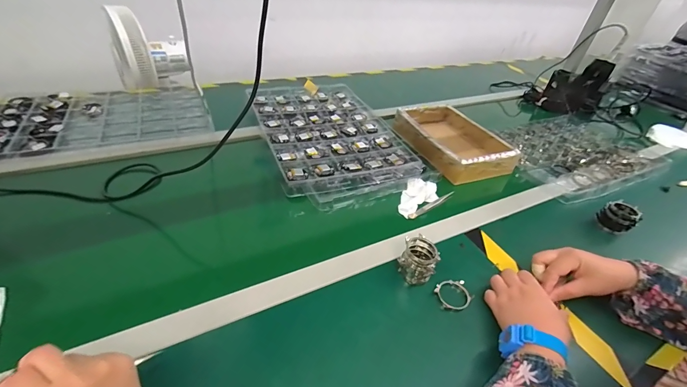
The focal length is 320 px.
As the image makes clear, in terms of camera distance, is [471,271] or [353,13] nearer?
[471,271]

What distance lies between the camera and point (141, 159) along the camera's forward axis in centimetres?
65.0

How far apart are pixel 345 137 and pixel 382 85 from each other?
2.227 feet

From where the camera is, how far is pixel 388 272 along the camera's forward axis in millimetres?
496

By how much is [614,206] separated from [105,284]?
3.461 ft

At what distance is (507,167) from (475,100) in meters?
0.430

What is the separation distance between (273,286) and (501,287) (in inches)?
12.70

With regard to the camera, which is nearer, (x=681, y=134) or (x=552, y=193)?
(x=552, y=193)

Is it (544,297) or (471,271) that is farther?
(471,271)

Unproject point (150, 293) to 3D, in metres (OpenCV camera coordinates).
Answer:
(-0.481, 0.249, 0.811)

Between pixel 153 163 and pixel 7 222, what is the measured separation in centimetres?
22.9

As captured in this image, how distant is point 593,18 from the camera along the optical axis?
1.155m

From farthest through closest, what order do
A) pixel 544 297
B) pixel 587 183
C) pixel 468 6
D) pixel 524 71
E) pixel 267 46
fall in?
pixel 468 6 > pixel 267 46 > pixel 524 71 > pixel 587 183 > pixel 544 297

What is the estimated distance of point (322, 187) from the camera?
0.626m

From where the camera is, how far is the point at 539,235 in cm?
62.7

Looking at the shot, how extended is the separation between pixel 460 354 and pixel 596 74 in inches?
45.00

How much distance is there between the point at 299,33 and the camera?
75.99 inches

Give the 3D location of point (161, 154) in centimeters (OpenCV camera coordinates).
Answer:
(-37.8, -8.1, 67.3)

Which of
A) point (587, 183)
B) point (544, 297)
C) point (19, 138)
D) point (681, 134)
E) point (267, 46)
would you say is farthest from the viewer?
point (267, 46)

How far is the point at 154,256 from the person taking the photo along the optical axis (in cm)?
76.8

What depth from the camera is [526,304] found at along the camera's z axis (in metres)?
0.428

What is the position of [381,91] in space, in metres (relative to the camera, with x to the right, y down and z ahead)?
(0.157, -0.427, 1.360)

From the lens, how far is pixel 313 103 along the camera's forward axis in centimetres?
89.5
